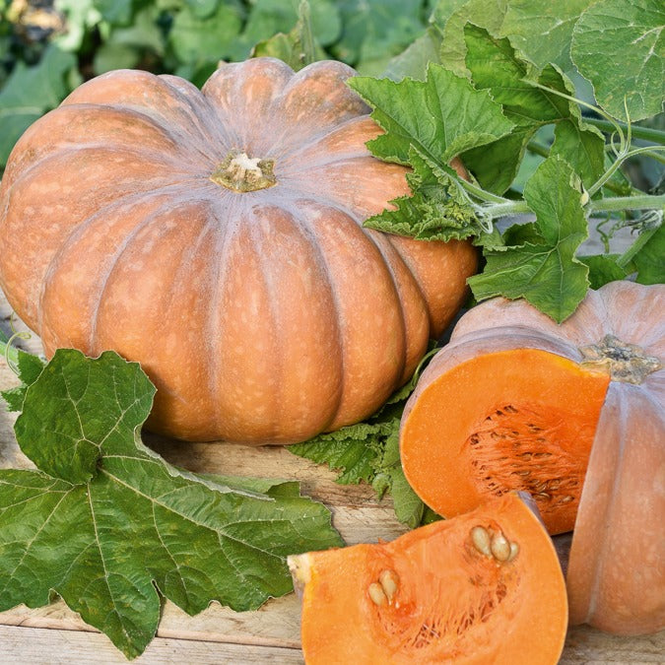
From the camera, how far is the pumpkin stem near (244,172)? Report lengths in inches. Use a full sentence.
Answer:
The pumpkin stem near (244,172) has a depth from the camera of 35.8 inches.
From the camera, how far is the green pumpkin leaf near (544,256)? Report lengths in inches. Use a full sentence.
Answer:
The green pumpkin leaf near (544,256) has a depth from the camera of 35.1 inches.
From the camera, how far is the cut pumpkin half near (503,432)? Report lengths in inches. Use a full sentence.
Answer:
The cut pumpkin half near (503,432) has a depth from the camera of 32.8 inches.
From the camera, how far is the surface at (227,294)? Report lengths in inches. Use a full sentence.
Answer:
The surface at (227,294) has a depth from the camera of 34.3 inches.
From the camera, how far is the surface at (145,166)? Report lengths in inches. Use a full sentence.
Answer:
The surface at (145,166) has a depth from the camera of 35.9 inches.
From the camera, how far is the surface at (288,525)? Report lengths in inches. Use a full sentence.
Answer:
The surface at (288,525) has a depth from the camera of 34.3 inches.
depth of the surface at (537,96)
Report lengths in inches. Use a full sentence.
Answer:
The camera sees the surface at (537,96) at a depth of 37.3 inches.
